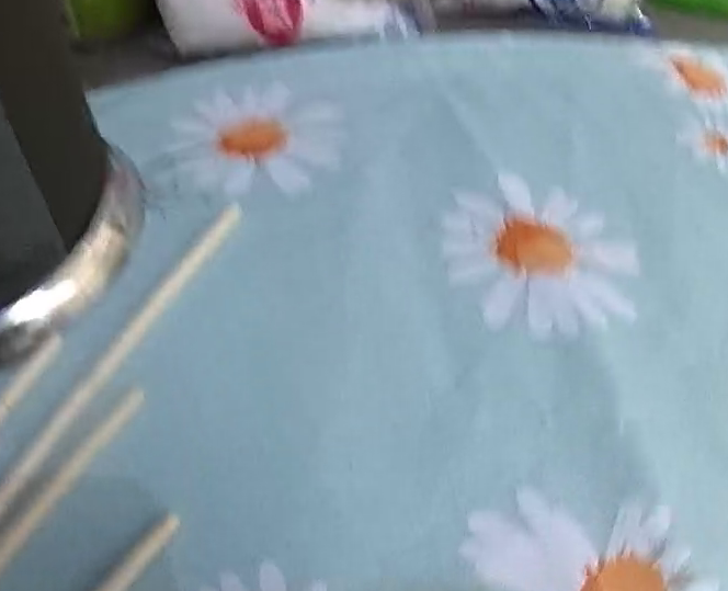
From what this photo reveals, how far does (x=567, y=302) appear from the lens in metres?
0.18

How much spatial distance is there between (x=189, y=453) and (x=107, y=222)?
7.8cm

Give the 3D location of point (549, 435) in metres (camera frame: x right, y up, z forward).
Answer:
(0.044, -0.031, 0.152)

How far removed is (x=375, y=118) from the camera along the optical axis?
0.763ft

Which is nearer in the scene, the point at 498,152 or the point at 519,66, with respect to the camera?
the point at 498,152

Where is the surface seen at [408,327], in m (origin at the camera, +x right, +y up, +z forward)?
(0.011, -0.008, 0.172)

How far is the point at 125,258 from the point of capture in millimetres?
187

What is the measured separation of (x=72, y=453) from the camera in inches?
5.71

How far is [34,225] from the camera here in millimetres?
155

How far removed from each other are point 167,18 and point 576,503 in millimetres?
231

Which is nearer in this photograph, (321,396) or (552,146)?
(321,396)

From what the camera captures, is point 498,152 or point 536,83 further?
point 536,83

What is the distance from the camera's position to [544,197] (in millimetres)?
208

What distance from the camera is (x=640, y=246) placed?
0.20 m

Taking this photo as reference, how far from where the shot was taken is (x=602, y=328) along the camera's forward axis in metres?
0.17

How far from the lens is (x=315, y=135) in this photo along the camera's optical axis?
8.87 inches

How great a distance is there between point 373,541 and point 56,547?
0.229 feet

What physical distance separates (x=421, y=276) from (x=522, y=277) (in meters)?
0.03

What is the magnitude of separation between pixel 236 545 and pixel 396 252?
3.65 inches

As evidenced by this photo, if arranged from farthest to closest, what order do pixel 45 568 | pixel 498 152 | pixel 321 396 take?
pixel 498 152, pixel 321 396, pixel 45 568

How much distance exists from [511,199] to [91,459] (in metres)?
0.14

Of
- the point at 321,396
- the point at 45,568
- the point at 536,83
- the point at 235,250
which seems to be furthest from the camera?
the point at 536,83

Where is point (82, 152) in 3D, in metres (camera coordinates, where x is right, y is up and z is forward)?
(-0.075, 0.042, 0.172)
